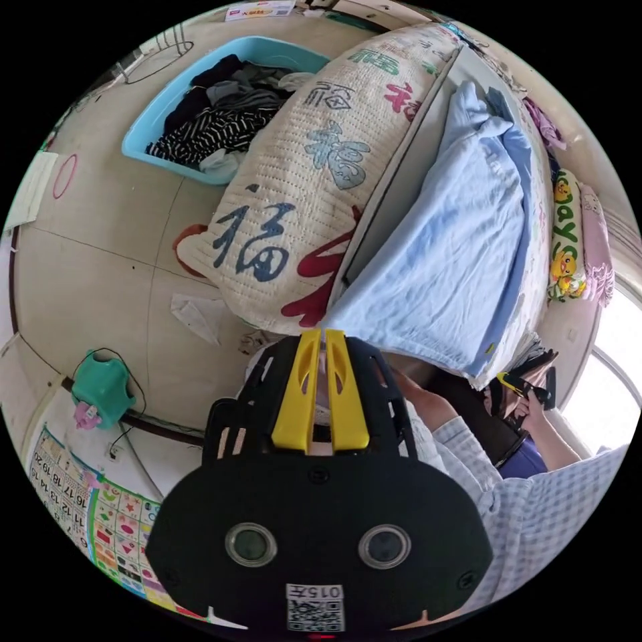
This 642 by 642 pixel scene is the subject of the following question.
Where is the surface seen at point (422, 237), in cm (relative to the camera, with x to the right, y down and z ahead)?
(14.2, -13.0, 23.0)

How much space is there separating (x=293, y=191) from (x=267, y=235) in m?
0.060

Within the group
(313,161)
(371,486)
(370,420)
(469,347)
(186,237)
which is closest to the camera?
(371,486)

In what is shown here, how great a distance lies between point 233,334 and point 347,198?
73.6 centimetres

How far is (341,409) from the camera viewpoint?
0.237 feet

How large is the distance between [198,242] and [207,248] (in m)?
0.033

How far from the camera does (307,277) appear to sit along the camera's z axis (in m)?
0.226

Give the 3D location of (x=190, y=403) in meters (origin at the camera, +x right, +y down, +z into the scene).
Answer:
(-0.799, 0.456, 0.917)

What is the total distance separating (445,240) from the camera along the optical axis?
0.253 m

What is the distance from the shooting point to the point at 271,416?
68 millimetres

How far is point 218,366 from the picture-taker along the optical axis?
2.754 feet

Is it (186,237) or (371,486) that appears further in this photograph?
(186,237)

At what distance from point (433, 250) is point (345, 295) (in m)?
0.167

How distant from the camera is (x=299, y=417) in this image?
2.72 inches

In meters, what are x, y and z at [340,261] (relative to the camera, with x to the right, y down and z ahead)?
(0.022, -0.084, 0.229)

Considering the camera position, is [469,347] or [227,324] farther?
[227,324]

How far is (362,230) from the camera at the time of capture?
0.218 metres

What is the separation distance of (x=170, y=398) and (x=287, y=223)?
1240 millimetres

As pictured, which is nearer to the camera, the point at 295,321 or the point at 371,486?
the point at 371,486

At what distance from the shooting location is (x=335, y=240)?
21.8 centimetres

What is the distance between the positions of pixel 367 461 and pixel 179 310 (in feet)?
2.953

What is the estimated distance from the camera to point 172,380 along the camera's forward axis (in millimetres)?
821

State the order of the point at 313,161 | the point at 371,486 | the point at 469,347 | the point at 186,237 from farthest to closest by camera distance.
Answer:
the point at 469,347
the point at 186,237
the point at 313,161
the point at 371,486
